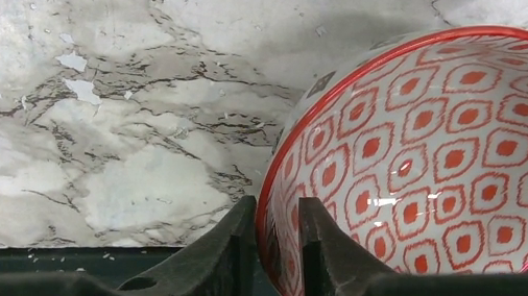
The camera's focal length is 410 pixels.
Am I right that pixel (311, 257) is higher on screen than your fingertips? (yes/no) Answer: No
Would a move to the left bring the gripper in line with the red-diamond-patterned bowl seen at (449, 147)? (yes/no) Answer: No
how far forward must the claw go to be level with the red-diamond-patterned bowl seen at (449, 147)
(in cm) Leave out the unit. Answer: 3.3
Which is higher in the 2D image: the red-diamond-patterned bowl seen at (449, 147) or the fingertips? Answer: The red-diamond-patterned bowl seen at (449, 147)
